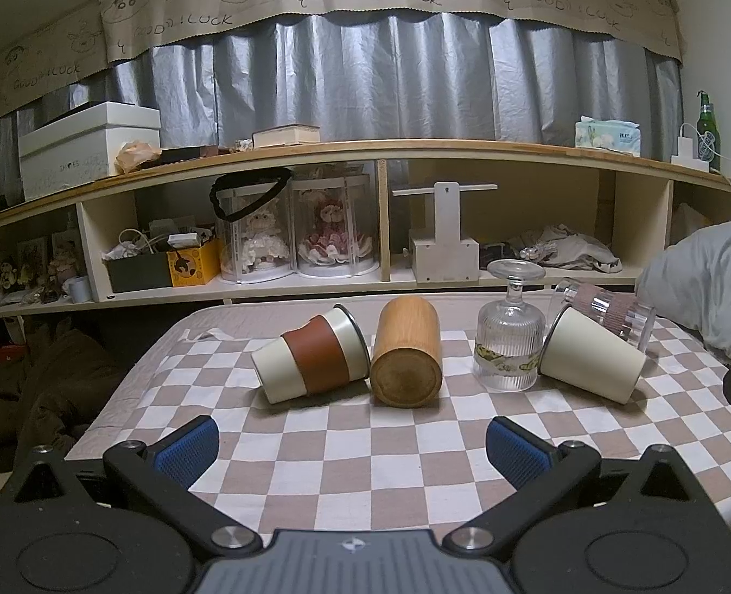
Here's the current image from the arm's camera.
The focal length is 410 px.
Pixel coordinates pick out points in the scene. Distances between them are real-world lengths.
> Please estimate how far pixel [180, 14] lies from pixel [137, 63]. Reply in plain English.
Somewhere around 19.7 cm.
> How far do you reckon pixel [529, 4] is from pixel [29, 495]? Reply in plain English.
~129.7 cm
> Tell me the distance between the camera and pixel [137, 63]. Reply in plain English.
Approximately 91.5 cm.
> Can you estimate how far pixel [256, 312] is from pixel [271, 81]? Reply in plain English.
~64.9 cm
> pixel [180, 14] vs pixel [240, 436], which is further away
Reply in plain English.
The more distant is pixel [180, 14].
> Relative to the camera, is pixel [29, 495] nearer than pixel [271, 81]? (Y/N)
Y
